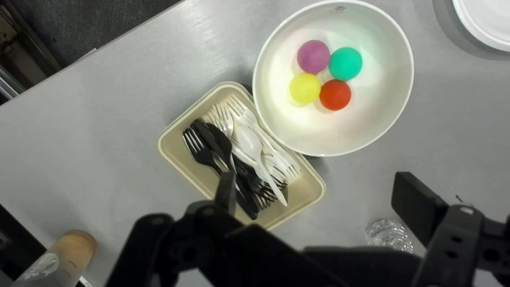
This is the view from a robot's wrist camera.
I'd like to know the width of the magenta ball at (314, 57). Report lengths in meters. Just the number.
0.04
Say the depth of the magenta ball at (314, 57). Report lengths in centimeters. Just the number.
34
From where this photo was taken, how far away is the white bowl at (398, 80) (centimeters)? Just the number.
34
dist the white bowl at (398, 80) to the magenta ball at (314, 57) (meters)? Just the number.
0.10
